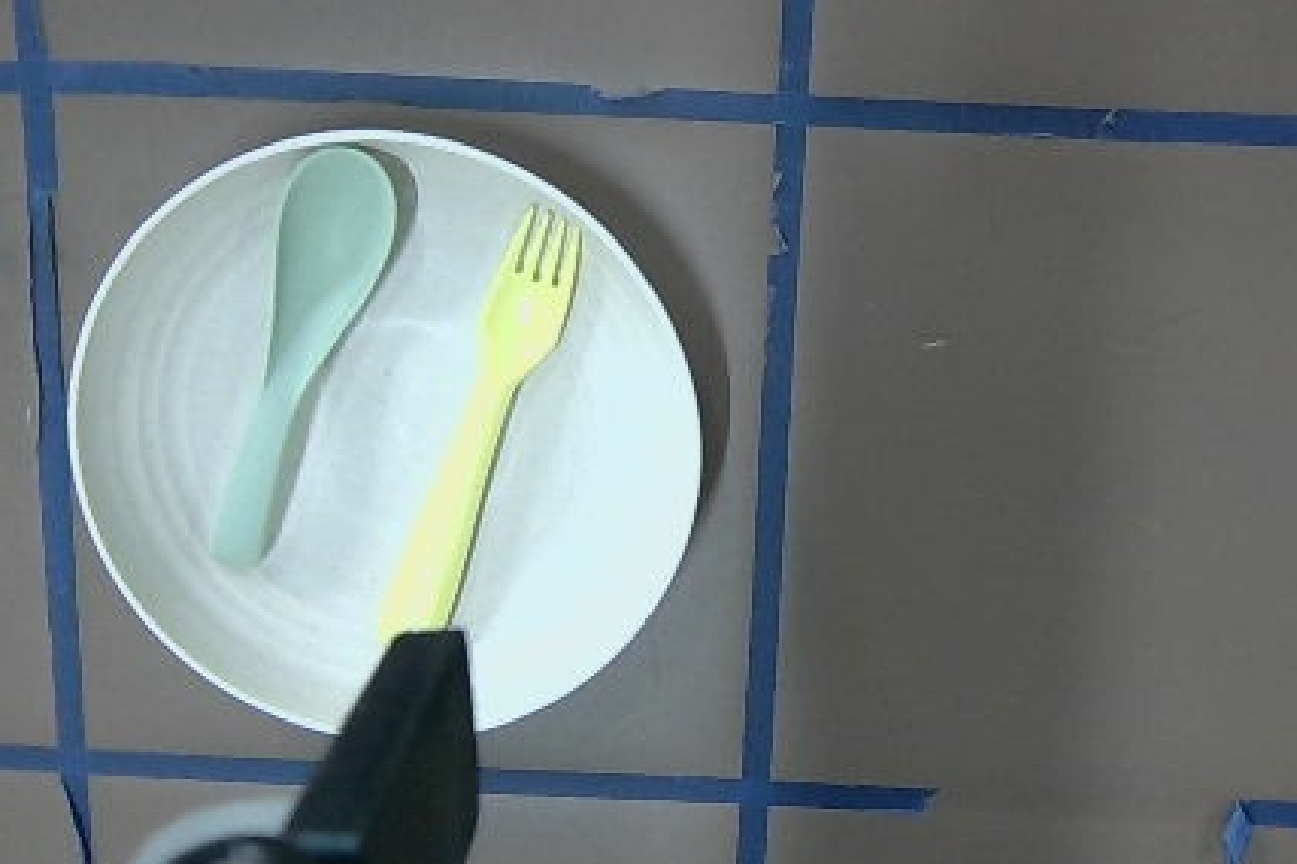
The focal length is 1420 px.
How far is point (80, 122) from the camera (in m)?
0.451
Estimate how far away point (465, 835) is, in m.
0.142
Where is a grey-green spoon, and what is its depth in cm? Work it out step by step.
Location: (337, 207)
Edges: (269, 548), (352, 150)
Size in pixels = √((352 − 269)² + (548 − 150)²) = 407 px
Real size ≈ 13.7 cm
Depth = focal length × real size ÷ size in pixels = 1420 × 13.7 ÷ 407 = 47.8 cm
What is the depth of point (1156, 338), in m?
0.463
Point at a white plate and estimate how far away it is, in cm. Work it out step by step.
Location: (595, 486)
Edges: (71, 430), (698, 430)
Size in pixels = 698 − 71 = 627 px
Real size ≈ 19.8 cm
Depth = focal length × real size ÷ size in pixels = 1420 × 19.8 ÷ 627 = 44.8 cm
